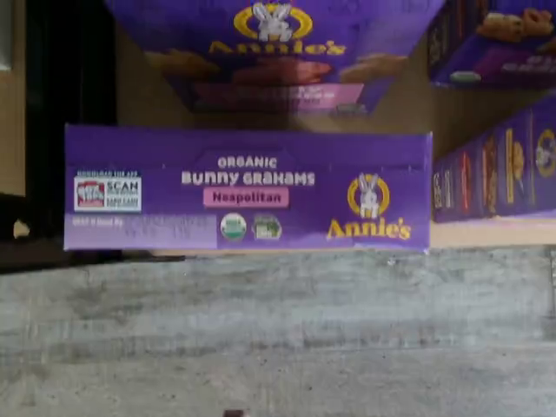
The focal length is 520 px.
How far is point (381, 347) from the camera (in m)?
0.457
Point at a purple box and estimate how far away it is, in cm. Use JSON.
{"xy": [195, 190], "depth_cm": 19.4}
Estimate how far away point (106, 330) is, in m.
0.468
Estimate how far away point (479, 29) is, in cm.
29.1
